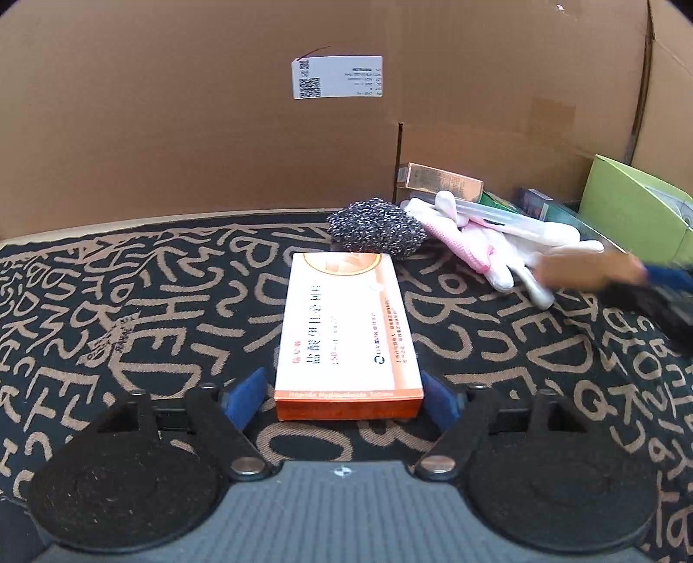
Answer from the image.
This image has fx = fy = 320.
In this picture, how far from the camera is the spot at pixel (324,224) (centimetres)?
In this image, the depth of the spot at pixel (324,224) is roughly 29.3 centimeters.

How much distance lies between the spot at pixel (74,331) and the flat white-and-orange cardboard medicine box at (347,334), point to point (centimetres)?
The distance from the spot at pixel (74,331) to the flat white-and-orange cardboard medicine box at (347,334) is 19.9 centimeters.

Which would the camera see as farther away: the spot at pixel (537,241) or the spot at pixel (175,407)?
For the spot at pixel (537,241) versus the spot at pixel (175,407), the deeper object is the spot at pixel (537,241).

